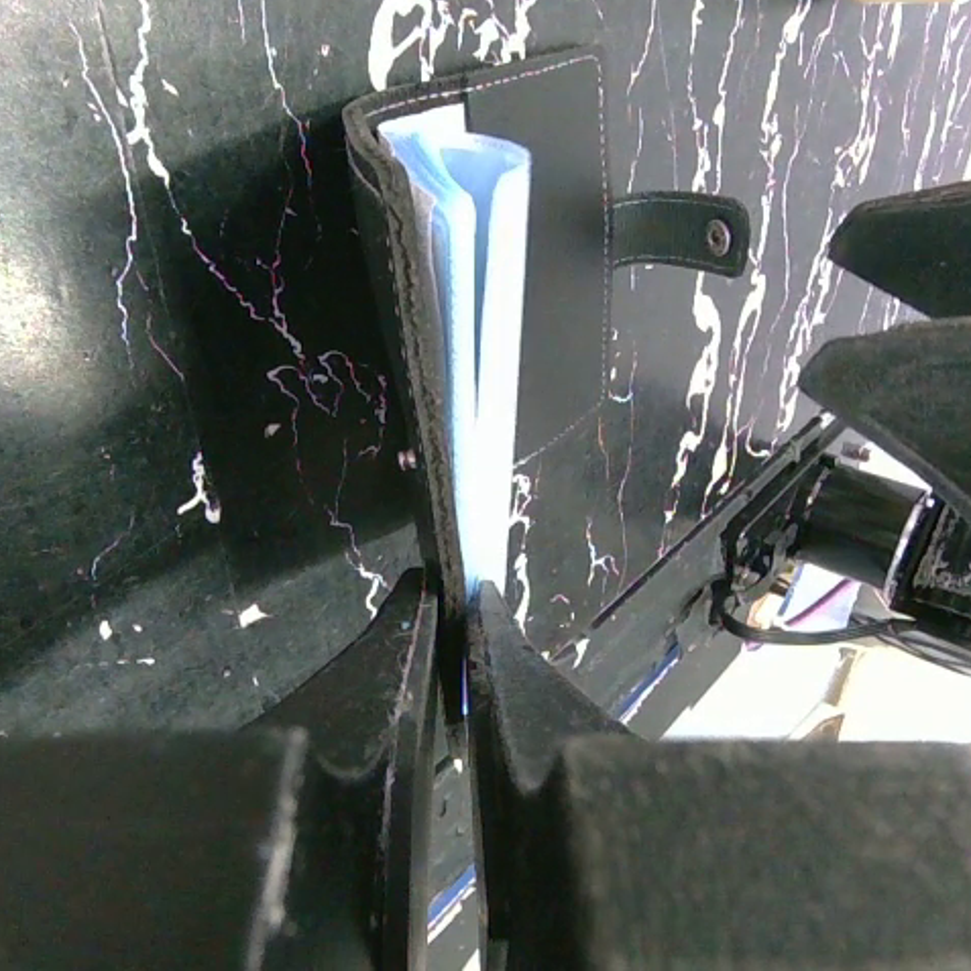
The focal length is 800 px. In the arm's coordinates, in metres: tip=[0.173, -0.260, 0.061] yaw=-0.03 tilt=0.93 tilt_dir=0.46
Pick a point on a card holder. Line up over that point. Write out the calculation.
Card holder: at (542, 104)
Spot straight below the gripper: (291, 509)
Gap right in the image ≈ 0.078 m
Gap up in the image ≈ 0.079 m
Image right, in the arm's axes = (cos(yaw), sin(yaw)) = (cos(-0.03), sin(-0.03)) = (1.000, -0.030)
Image up, in the arm's axes = (-sin(yaw), cos(yaw)) = (0.030, 1.000)
Move = gap right · image right + gap up · image up = 0.078 · (1.000, -0.030) + 0.079 · (0.030, 1.000) = (0.080, 0.077) m
New position = tip + move = (0.173, -0.260) + (0.080, 0.077) = (0.253, -0.183) m
Length of the move = √(0.080² + 0.077²) = 0.111 m
Lined up before the move (within 0.02 m)? 0.111 ≥ 0.02, so no
